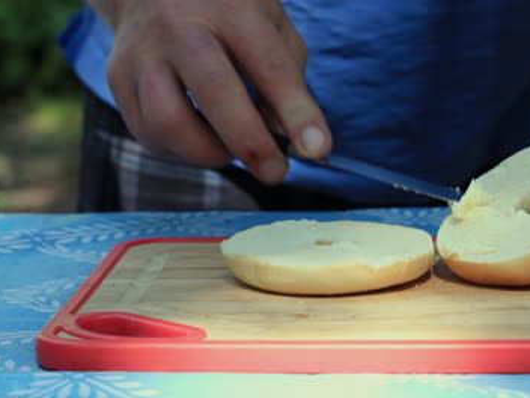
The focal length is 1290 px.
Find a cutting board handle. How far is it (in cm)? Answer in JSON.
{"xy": [128, 327], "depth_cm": 58.2}
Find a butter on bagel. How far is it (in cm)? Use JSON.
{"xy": [328, 257], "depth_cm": 60.9}
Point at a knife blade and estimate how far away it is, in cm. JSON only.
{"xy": [377, 174], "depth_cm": 68.6}
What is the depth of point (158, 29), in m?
0.65
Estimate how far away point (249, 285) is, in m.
0.62
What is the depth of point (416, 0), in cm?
76.3
